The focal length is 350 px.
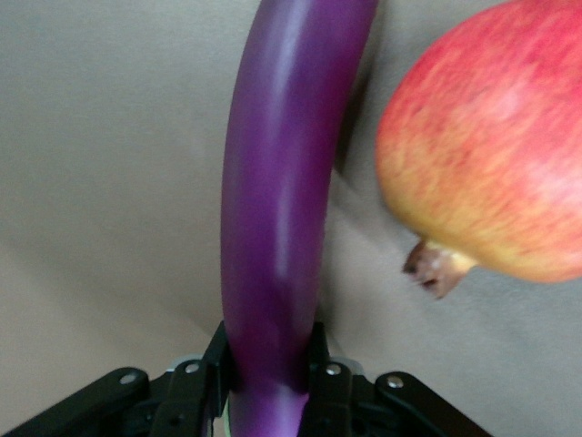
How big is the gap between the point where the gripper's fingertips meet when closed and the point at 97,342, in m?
0.085

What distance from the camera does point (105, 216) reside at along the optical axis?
0.529ft

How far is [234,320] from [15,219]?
0.416ft

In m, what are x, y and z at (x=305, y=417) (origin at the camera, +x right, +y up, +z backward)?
(0.003, -0.049, -0.088)

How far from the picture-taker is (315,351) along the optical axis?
0.132 meters

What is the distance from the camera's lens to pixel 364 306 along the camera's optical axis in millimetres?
148

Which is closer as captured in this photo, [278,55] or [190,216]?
[278,55]

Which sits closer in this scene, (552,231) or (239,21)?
(552,231)

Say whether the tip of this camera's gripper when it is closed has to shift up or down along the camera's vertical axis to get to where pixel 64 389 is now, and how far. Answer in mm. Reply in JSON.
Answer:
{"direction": "down", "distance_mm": 21}

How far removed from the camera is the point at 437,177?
0.083m

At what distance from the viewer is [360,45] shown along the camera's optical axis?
10.5 cm

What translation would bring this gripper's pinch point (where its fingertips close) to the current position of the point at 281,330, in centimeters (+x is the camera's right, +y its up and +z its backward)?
(0.6, 2.6, 4.6)

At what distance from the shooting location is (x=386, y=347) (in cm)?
14.9

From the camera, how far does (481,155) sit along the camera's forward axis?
0.250 feet

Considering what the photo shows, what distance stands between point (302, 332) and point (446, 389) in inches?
2.88

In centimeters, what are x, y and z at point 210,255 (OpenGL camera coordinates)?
(-3.7, -1.5, -15.6)

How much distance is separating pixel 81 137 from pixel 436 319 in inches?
6.86

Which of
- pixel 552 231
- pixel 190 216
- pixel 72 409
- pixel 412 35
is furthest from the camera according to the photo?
pixel 190 216

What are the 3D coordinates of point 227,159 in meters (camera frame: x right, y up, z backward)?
(-0.021, 0.020, -0.110)

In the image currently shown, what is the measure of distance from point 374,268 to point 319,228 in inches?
1.67

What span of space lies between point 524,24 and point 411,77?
0.085ft

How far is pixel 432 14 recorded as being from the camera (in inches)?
5.16

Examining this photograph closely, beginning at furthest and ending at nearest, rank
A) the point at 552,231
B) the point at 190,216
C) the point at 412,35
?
the point at 190,216 > the point at 412,35 > the point at 552,231

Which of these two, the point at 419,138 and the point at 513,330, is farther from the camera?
the point at 513,330

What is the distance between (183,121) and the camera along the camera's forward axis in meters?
0.151

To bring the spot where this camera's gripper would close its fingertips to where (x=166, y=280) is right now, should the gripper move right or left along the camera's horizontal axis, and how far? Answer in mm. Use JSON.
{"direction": "left", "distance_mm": 48}
